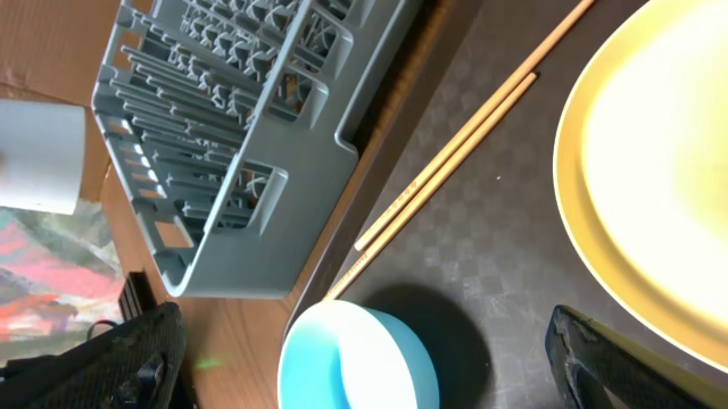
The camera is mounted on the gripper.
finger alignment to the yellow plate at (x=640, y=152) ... right: 140 millimeters, up: 18 millimeters
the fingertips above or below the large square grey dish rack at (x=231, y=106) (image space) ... below
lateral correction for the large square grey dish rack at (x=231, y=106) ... left
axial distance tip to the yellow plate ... 106 millimeters
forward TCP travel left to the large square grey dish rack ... 369 millimeters
